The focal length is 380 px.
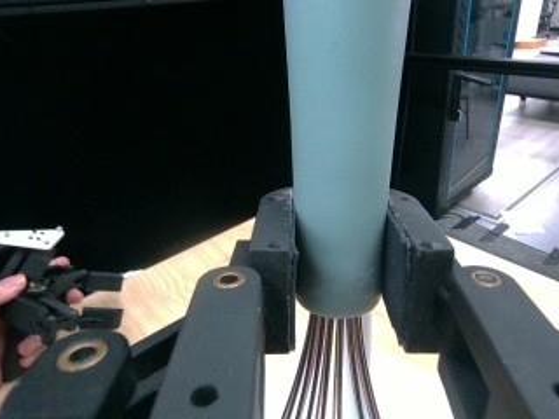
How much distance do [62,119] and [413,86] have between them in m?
1.196

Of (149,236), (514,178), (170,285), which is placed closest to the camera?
(170,285)

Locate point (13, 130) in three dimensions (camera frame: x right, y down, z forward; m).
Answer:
(-0.652, -0.196, 0.991)

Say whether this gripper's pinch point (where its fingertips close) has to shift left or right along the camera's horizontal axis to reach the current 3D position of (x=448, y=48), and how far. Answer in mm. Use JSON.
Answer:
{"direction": "right", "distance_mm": 590}

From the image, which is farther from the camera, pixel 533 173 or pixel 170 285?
pixel 533 173

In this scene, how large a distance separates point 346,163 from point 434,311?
3.6 cm

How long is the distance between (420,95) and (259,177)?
2.339 ft

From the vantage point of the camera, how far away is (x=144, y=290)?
55.6 cm

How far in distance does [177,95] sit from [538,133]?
2.629 m

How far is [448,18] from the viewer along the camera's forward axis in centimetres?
127.2

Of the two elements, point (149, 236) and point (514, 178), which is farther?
point (514, 178)

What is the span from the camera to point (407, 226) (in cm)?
8.2

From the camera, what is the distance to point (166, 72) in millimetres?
1143

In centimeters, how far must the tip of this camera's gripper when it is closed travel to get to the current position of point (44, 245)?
39.9

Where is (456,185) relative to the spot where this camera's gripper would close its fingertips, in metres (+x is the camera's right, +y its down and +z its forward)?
(0.900, -0.129, 1.777)

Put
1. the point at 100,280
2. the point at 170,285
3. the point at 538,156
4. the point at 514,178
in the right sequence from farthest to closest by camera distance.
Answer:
the point at 538,156, the point at 514,178, the point at 170,285, the point at 100,280

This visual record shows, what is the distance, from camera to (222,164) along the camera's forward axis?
1.352 meters

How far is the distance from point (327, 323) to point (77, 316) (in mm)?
391

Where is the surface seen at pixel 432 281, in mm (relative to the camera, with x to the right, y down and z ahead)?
(31, 15, 74)

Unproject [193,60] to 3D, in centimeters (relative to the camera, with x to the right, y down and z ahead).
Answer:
(-25.9, -45.4, 117.6)

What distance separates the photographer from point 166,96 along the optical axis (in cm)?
116.6

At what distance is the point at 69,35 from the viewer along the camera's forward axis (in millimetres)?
984

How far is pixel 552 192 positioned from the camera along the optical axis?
1.880 meters

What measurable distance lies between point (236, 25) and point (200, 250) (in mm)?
884

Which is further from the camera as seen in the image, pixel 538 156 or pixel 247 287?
pixel 538 156

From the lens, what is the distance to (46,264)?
0.417 metres

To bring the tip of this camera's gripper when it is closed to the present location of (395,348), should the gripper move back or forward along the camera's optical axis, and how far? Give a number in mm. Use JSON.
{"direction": "forward", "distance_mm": 296}
